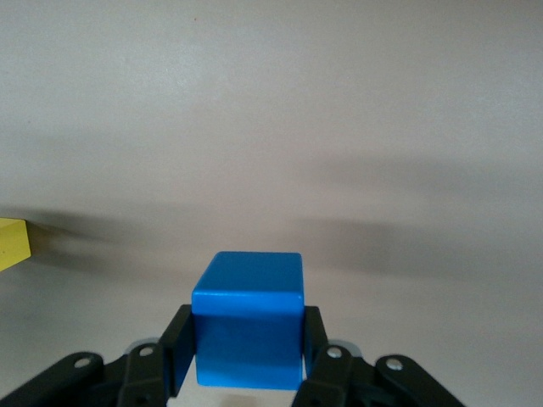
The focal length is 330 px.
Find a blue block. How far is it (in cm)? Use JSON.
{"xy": [248, 296], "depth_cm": 14.3}
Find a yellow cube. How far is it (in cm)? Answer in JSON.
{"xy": [13, 236], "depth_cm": 38.4}
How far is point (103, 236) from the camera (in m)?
0.39
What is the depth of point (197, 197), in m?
0.37
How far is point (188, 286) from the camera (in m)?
0.40
